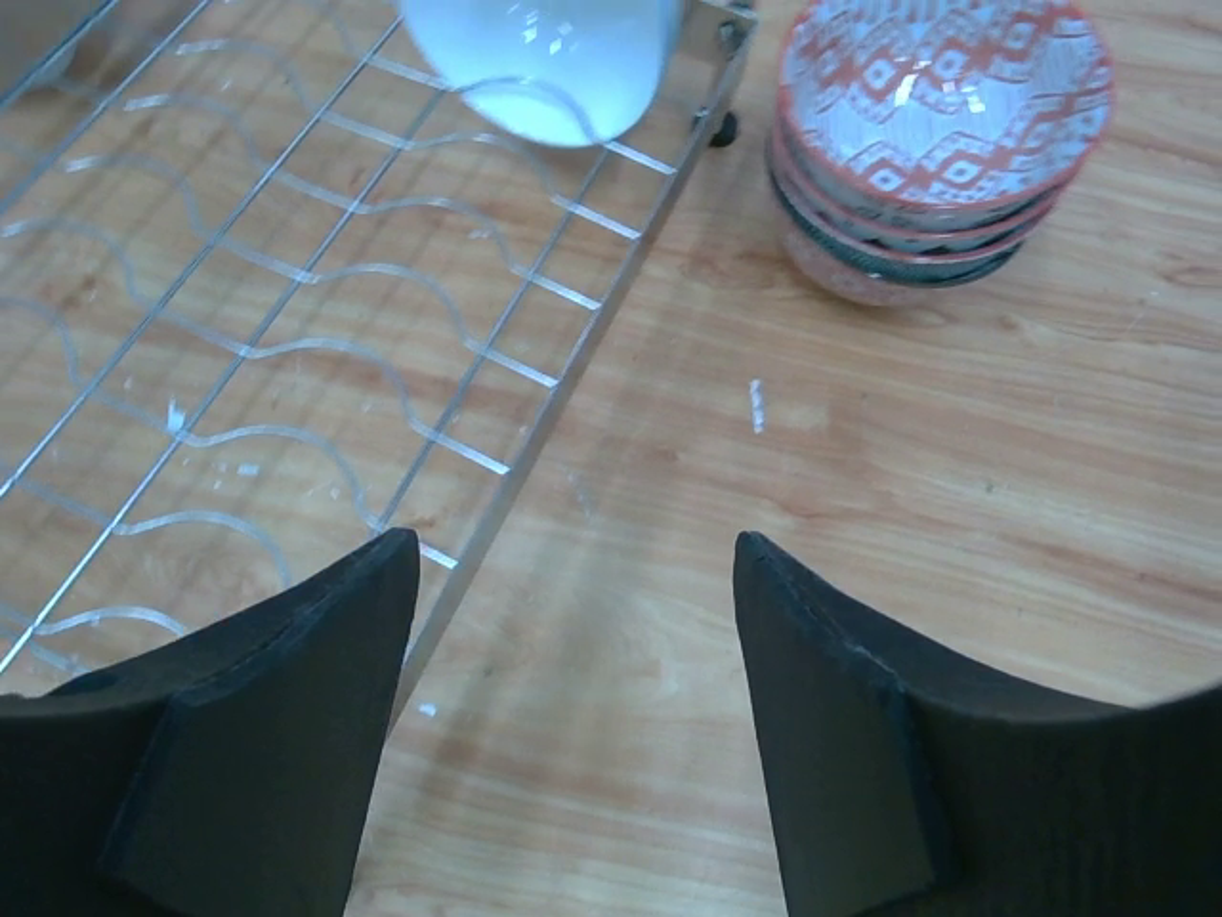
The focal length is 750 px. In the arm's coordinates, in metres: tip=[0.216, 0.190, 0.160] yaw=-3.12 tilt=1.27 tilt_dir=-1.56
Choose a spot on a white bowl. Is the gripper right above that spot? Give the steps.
White bowl: at (562, 71)
Spot straight below the gripper: (567, 658)
Error right in the picture ~ -0.010 m
Error up in the picture ~ 0.248 m
Picture right, in the arm's axes = (cos(yaw), sin(yaw)) = (cos(-3.12), sin(-3.12)) = (-1.000, -0.022)
Picture up, in the arm's axes = (-sin(yaw), cos(yaw)) = (0.022, -1.000)
Move = error right * picture right + error up * picture up = -0.010 * (-1.000, -0.022) + 0.248 * (0.022, -1.000) = (0.015, -0.248) m
New position = tip + move = (0.216, 0.190) + (0.015, -0.248) = (0.231, -0.058) m
Length of the move = sqrt(0.015**2 + (-0.248)**2) = 0.248 m
Lined up (within 0.02 m)? 0.248 >= 0.02, so no
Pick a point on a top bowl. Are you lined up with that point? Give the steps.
Top bowl: at (936, 113)
Spot straight below the gripper: (567, 658)
Error right in the picture ~ 0.153 m
Error up in the picture ~ 0.220 m
Picture right, in the arm's axes = (cos(yaw), sin(yaw)) = (cos(-3.12), sin(-3.12)) = (-1.000, -0.022)
Picture up, in the arm's axes = (-sin(yaw), cos(yaw)) = (0.022, -1.000)
Move = error right * picture right + error up * picture up = 0.153 * (-1.000, -0.022) + 0.220 * (0.022, -1.000) = (-0.148, -0.223) m
New position = tip + move = (0.216, 0.190) + (-0.148, -0.223) = (0.068, -0.033) m
Length of the move = sqrt((-0.148)**2 + (-0.223)**2) = 0.268 m
Lined up (within 0.02 m)? 0.268 >= 0.02, so no
